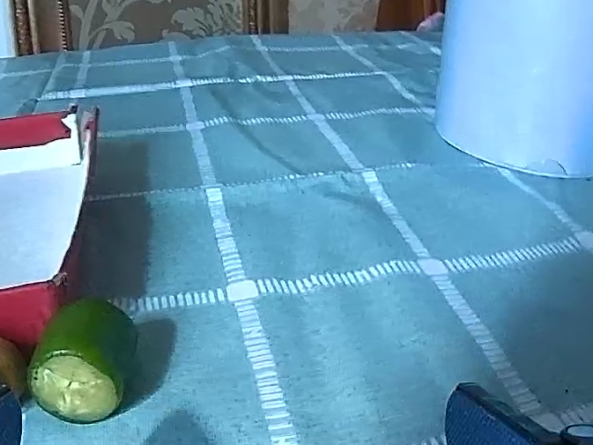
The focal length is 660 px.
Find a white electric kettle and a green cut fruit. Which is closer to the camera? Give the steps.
White electric kettle: at (552, 50), depth ≈ 35.0 cm
Green cut fruit: at (82, 364), depth ≈ 20.1 cm
Comparison: 20.1 < 35.0
Closer: green cut fruit
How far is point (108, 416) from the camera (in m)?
0.21
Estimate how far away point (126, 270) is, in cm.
29.7
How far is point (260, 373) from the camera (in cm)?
23.2
